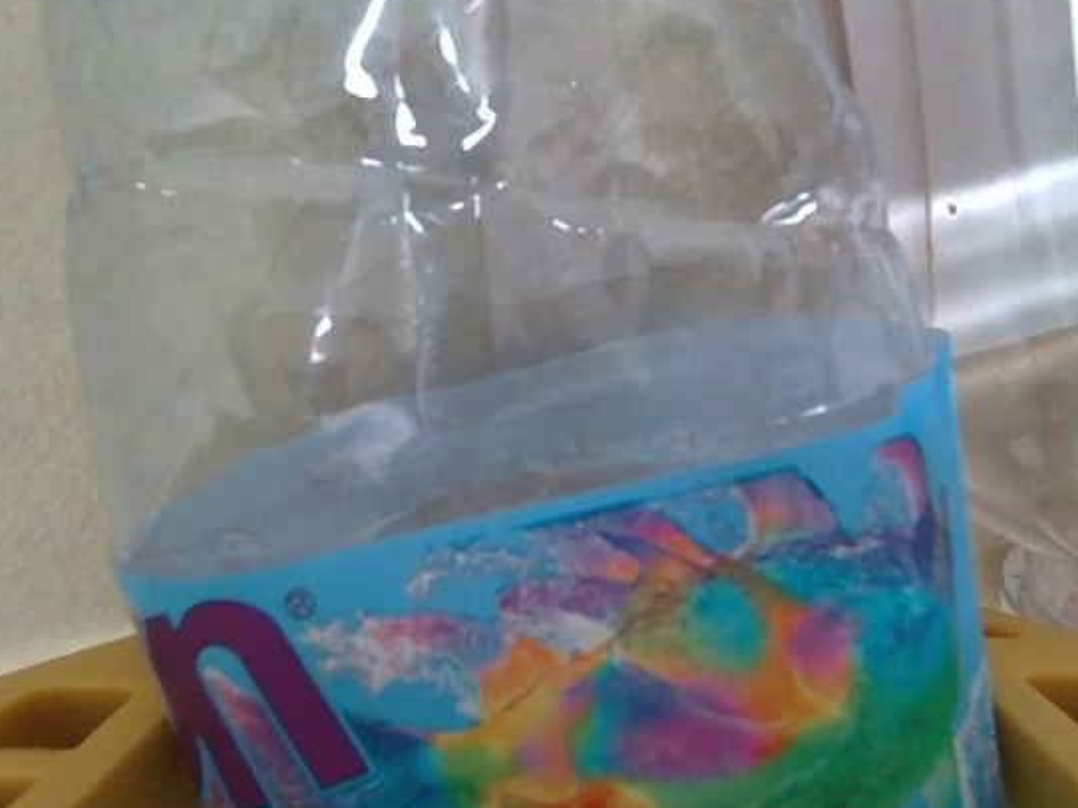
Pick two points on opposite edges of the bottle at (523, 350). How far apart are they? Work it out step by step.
Real size ≈ 11.2 cm
Edge pixels: (87, 391), (917, 314)
Size in pixels = √((917 - 87)² + (391 - 314)²) = 834 px
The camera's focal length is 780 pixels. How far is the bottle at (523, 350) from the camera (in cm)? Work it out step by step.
Depth = focal length · real size / size in pixels = 780 · 11.2 / 834 = 10.5 cm
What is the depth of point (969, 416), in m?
0.116
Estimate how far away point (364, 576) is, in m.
0.054
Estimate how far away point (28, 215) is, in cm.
9.5
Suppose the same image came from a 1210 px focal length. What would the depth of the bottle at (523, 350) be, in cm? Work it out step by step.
Depth = focal length · real size / size in pixels = 1210 · 11.2 / 834 = 16.2 cm
